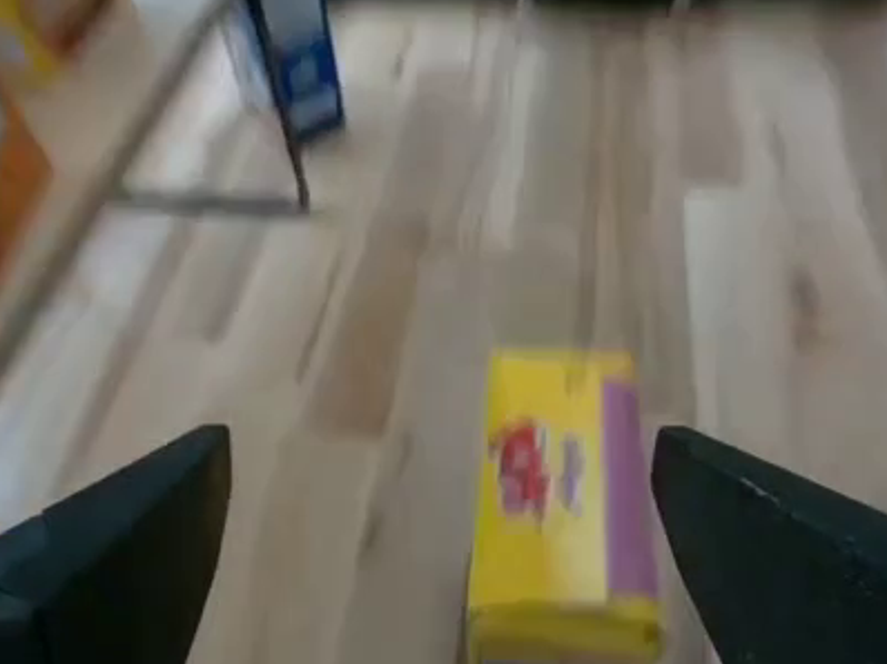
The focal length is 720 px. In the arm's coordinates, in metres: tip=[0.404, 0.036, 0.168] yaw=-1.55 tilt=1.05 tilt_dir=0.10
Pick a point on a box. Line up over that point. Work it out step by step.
Box: at (562, 600)
Where the gripper would land: (471, 601)
Gap right in the picture ≈ 0.019 m
Gap up in the picture ≈ -0.001 m
Picture right, in the arm's axes = (cos(yaw), sin(yaw)) = (cos(-1.55), sin(-1.55)) = (0.021, -1.000)
Picture up, in the arm's axes = (-sin(yaw), cos(yaw)) = (1.000, 0.021)
Move = gap right * picture right + gap up * picture up = 0.019 * (0.021, -1.000) + (-0.001) * (1.000, 0.021) = (-0.001, -0.019) m
Goal = tip + move = (0.404, 0.036) + (-0.001, -0.019) = (0.403, 0.017) m
Distance to move = sqrt((-0.001)^2 + (-0.019)^2) = 0.019 m
Lined up to begin with (within 0.02 m)? 0.019 < 0.02, so yes
